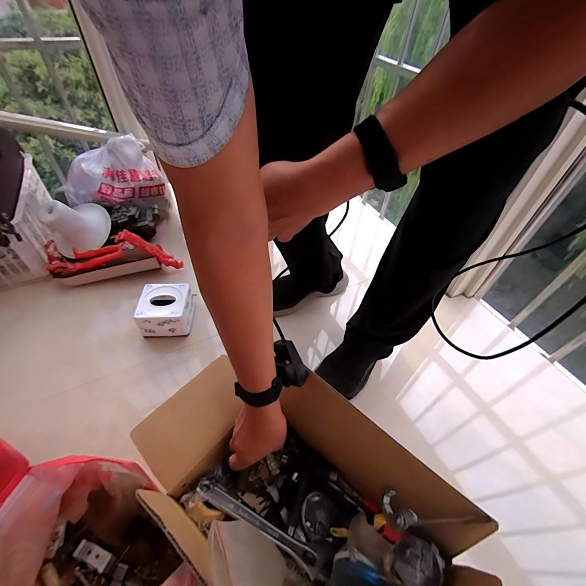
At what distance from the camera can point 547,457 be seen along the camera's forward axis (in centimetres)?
86.9

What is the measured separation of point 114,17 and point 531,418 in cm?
120.7

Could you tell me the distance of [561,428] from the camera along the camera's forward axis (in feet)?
2.634

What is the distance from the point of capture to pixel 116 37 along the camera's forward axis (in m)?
0.157

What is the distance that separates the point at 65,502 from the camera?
468mm

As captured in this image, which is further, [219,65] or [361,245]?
[361,245]

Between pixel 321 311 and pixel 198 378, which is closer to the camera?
pixel 198 378

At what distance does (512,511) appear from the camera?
101.5 cm

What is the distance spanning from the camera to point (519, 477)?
0.982m

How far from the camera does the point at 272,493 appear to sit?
0.488 meters

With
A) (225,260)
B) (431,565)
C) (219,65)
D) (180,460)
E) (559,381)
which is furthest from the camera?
(559,381)

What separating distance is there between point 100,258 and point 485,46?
0.857m

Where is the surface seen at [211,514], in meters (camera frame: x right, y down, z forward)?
(-0.120, 0.326, 0.434)

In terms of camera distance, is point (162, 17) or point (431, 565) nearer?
point (162, 17)

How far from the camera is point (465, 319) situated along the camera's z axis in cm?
98.6

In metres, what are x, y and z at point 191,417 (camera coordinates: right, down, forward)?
(-0.166, 0.204, 0.482)

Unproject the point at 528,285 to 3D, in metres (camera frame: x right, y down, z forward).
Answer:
(0.616, -0.021, 0.770)

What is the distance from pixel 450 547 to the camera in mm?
378

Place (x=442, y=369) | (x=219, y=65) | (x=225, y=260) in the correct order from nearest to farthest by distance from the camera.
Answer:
(x=219, y=65) < (x=225, y=260) < (x=442, y=369)

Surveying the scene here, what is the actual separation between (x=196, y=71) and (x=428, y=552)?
0.547 meters

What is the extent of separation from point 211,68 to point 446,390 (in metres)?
1.290

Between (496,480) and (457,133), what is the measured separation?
130.8 cm

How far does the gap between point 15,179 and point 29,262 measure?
22.8 cm
